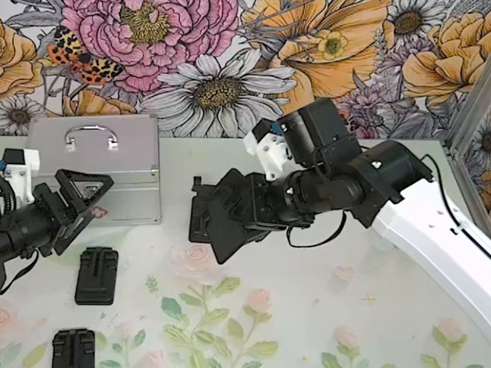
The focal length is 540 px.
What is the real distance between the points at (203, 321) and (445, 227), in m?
0.541
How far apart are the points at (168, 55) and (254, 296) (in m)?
0.510
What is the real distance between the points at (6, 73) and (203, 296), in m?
0.618
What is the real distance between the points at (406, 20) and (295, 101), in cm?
27.2
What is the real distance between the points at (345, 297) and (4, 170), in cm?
64.8
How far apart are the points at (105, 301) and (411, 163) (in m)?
0.620
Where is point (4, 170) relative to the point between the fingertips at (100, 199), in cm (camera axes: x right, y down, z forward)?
-12.1, -4.1, -5.2
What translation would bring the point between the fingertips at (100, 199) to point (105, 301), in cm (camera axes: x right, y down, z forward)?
-2.2, 18.9, 20.8
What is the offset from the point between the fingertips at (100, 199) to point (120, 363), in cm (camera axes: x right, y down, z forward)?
1.4, 27.7, 13.2
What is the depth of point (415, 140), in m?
1.284
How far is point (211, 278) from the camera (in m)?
1.023
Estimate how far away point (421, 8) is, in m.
1.027
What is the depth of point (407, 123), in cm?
125.6
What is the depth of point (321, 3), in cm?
101.3
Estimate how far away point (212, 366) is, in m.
0.908
